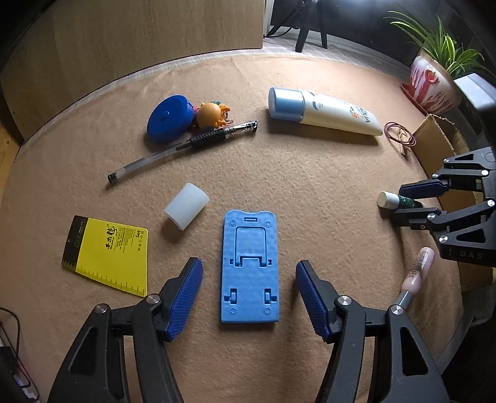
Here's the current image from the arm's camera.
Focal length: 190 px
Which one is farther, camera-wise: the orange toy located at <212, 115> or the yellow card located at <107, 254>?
the orange toy
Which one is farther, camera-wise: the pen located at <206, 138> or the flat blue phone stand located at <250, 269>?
the pen
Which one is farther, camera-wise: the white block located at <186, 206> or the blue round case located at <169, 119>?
the blue round case
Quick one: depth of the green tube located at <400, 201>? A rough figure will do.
15 cm
